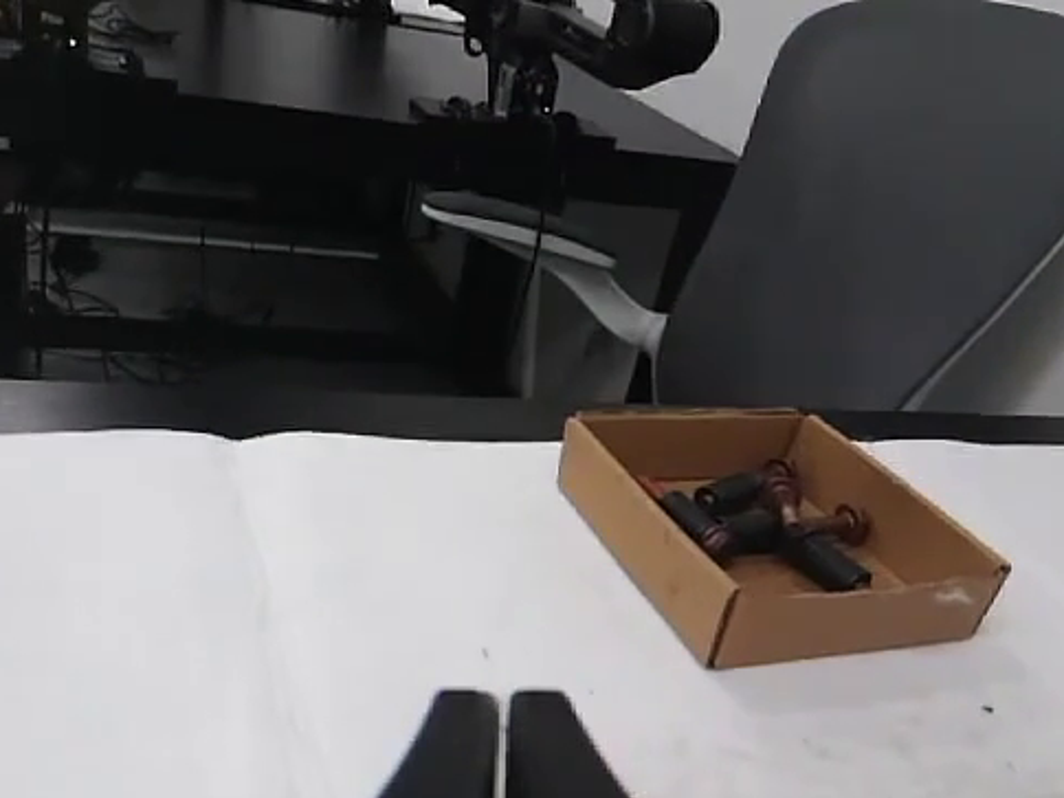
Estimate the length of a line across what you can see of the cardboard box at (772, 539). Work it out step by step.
True size ≈ 17.1 cm
Edge pixels: (600, 537), (980, 542)
Apparent size = √((980 − 600)² + (542 − 537)²) = 380 px
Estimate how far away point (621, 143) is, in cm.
136.6
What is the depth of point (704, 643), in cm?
43.1
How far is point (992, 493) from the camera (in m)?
0.65
